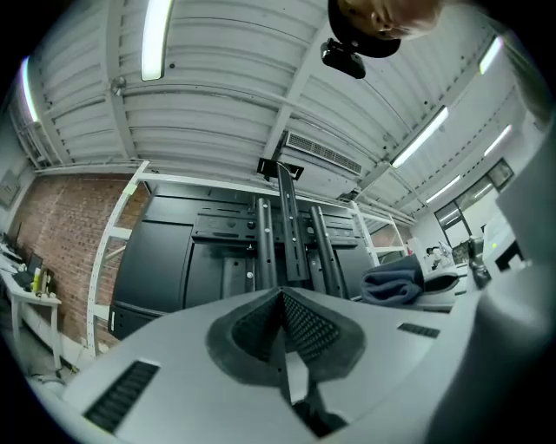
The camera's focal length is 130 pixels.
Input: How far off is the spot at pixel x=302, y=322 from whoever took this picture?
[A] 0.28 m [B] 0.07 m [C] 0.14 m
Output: B
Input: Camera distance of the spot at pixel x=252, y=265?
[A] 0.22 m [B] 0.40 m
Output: B
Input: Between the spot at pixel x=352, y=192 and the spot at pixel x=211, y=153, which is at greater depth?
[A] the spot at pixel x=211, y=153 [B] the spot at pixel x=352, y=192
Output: B
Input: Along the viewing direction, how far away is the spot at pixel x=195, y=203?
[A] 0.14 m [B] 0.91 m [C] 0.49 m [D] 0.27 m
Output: C
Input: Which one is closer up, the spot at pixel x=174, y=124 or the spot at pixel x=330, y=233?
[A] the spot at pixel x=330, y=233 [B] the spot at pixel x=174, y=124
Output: A
